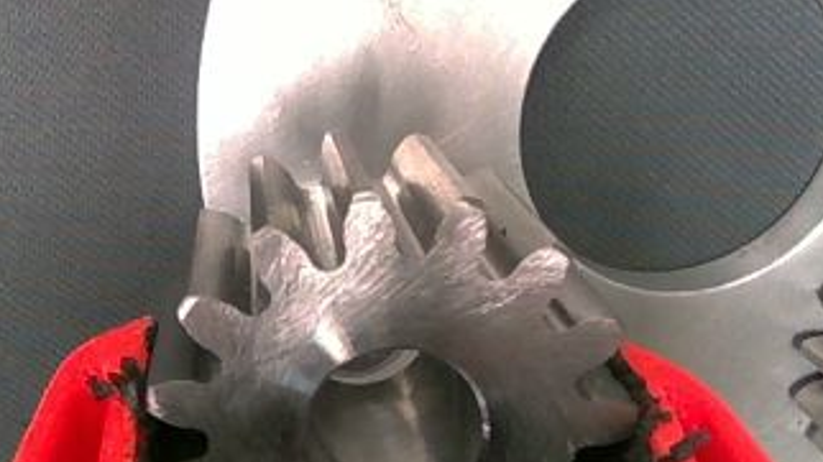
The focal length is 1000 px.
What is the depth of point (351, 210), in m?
0.081
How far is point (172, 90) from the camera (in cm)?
14.0
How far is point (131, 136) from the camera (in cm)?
14.1
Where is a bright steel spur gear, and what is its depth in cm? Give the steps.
Location: (405, 394)
Endpoints: (187, 331), (580, 446)
Apparent size = √((580 - 187)² + (446 - 331)²) = 409 px
Real size ≈ 3.5 cm
Depth = focal length × real size / apparent size = 1000 × 3.5 / 409 = 8.6 cm
